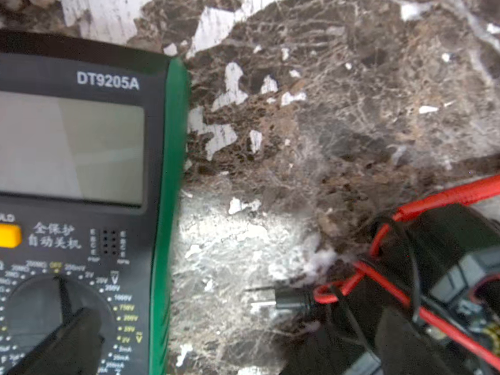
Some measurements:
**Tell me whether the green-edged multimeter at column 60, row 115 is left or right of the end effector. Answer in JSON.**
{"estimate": "left"}

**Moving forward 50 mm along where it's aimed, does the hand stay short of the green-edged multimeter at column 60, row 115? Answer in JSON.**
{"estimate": false}

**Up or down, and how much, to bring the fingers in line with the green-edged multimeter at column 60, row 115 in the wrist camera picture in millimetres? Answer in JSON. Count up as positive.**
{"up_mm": 55}

